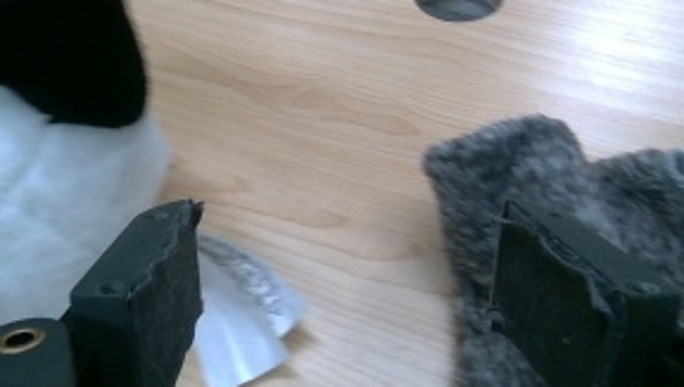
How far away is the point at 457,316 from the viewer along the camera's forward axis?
18.9 centimetres

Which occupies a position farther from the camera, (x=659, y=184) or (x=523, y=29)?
(x=523, y=29)

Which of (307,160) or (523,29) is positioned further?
(523,29)

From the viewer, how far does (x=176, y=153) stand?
24.5 cm

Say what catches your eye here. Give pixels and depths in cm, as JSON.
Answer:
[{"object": "white fabric label", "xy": [236, 314], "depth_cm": 19.7}]

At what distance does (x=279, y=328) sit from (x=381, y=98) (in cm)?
12.5

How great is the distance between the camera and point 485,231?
182mm

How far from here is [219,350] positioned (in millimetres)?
189

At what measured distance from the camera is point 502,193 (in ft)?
0.60

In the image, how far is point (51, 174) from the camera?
147 mm

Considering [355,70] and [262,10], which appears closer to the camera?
[355,70]

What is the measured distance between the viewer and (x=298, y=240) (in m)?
0.21

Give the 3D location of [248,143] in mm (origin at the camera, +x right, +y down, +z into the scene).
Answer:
(-45, -24, 246)

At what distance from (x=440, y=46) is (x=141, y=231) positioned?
0.22 metres

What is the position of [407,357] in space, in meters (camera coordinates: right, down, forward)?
(0.023, 0.059, 0.185)

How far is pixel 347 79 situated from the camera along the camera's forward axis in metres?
0.27

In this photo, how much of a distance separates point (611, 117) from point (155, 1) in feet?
0.86

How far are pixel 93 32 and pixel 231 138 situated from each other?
0.11 m
